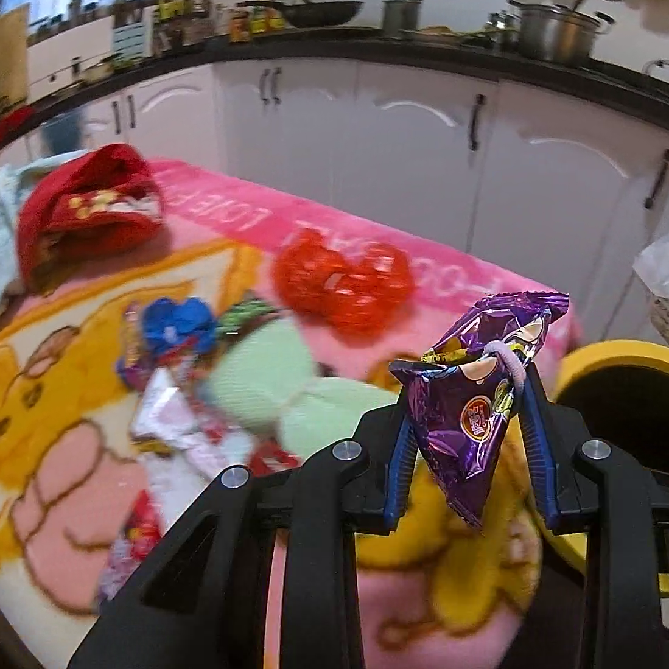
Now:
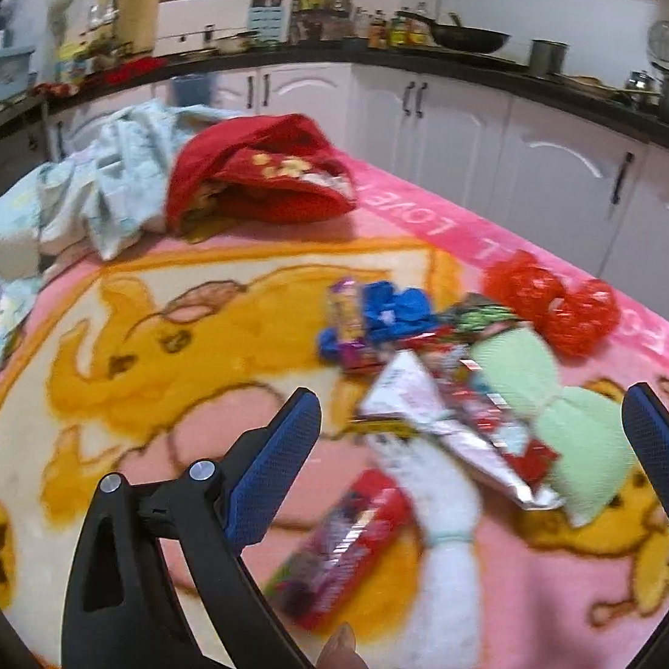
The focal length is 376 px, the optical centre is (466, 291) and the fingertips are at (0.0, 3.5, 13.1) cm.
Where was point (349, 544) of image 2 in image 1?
[126, 558]
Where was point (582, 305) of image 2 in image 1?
[360, 278]
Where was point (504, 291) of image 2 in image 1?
[284, 279]
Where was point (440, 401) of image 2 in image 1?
[190, 414]
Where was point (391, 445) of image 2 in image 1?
[153, 464]
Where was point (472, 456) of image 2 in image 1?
[207, 469]
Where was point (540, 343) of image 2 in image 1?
[298, 333]
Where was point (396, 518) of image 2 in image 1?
[159, 534]
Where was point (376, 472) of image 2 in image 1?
[144, 490]
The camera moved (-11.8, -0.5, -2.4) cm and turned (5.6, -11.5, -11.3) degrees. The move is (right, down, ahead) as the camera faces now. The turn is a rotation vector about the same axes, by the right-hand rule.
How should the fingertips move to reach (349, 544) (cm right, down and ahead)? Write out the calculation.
Match in image 1: (126, 558)
Lens distortion: too large to triangulate
Depth ≈ 13.4 cm
Right of the camera ≈ -5.3 cm
Down from the camera ≈ 11.3 cm
From the fingertips = (right, down, depth) - fingertips = (-5.3, 11.3, 13.4) - (0.0, 3.5, 13.1) = (-5.3, 7.8, 0.3) cm
Between the fingers? no
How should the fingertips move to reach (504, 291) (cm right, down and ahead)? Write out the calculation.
Match in image 1: (284, 279)
Lens distortion: too large to triangulate
Depth ≈ 31.7 cm
Right of the camera = (x - centre x) · depth / focal length = (504 - 466) · 31.7 / 376 = 3.2 cm
Down from the camera = (y - centre y) · depth / focal length = (291 - 291) · 31.7 / 376 = 0.0 cm
From the fingertips = (right, down, depth) - fingertips = (3.2, 0.0, 31.7) - (0.0, 3.5, 13.1) = (3.2, -3.5, 18.6) cm
Between the fingers? no
